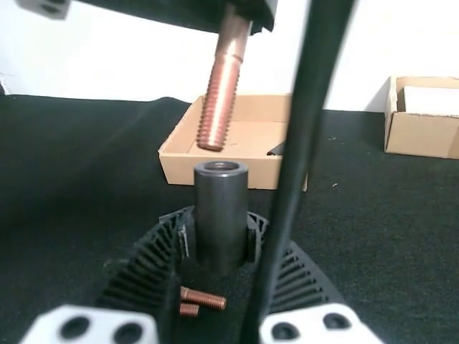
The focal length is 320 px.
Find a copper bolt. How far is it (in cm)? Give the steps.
Location: (234, 30)
Edges: (208, 149), (238, 14)
Size in the image = sqrt((238 - 208)**2 + (149 - 14)**2) = 138 px
Actual size ~ 4.2 cm
Depth = focal length * actual size / size in the image = 320 * 4.2 / 138 = 9.7 cm
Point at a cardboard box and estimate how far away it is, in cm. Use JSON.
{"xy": [260, 116], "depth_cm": 42.7}
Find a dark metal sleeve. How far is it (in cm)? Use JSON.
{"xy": [220, 180], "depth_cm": 10.5}
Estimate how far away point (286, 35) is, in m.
0.42
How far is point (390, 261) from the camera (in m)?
0.24
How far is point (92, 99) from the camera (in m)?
0.58
